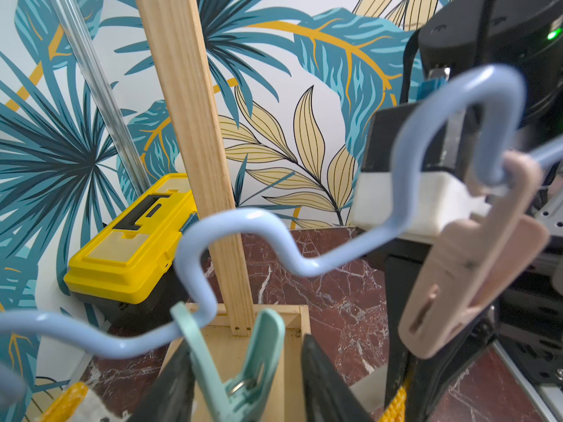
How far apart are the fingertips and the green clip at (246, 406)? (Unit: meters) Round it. About 0.02 m.
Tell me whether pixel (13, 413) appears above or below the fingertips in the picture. Below.
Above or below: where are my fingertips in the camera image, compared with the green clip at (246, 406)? Above.
